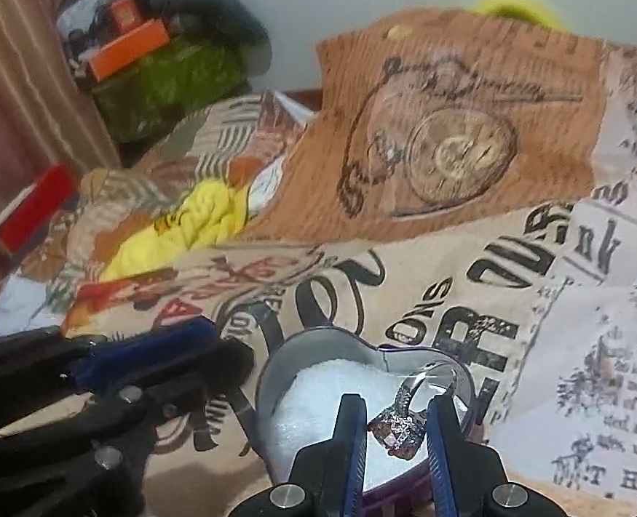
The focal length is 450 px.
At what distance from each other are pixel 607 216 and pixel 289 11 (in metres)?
1.477

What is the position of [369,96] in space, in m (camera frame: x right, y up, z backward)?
(0.058, 0.202, -0.532)

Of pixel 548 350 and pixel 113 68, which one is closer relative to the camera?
pixel 548 350

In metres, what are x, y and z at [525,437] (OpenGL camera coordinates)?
(0.095, -0.083, -0.181)

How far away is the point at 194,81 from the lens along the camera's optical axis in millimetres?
1498

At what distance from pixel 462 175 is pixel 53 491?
0.461m

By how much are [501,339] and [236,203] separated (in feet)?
1.592

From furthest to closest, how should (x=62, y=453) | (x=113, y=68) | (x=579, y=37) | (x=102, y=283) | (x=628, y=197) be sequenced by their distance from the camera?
(x=113, y=68) > (x=579, y=37) > (x=102, y=283) > (x=628, y=197) > (x=62, y=453)

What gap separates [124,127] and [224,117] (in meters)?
0.785

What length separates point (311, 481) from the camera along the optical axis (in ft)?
0.271

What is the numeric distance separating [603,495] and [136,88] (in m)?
1.644

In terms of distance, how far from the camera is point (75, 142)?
160.6 cm

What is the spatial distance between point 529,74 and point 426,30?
15.4 cm

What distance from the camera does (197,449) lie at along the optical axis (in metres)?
0.249

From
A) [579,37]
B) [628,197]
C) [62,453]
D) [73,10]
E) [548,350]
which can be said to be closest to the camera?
[62,453]

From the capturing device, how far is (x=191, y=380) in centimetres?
13.6

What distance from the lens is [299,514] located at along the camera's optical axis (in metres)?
0.071

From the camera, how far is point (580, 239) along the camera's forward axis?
26.4 cm

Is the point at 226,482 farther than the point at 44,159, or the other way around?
the point at 44,159

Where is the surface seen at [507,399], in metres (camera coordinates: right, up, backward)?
(0.093, -0.070, -0.203)

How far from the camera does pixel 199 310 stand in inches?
12.16

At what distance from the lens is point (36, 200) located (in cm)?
103.9
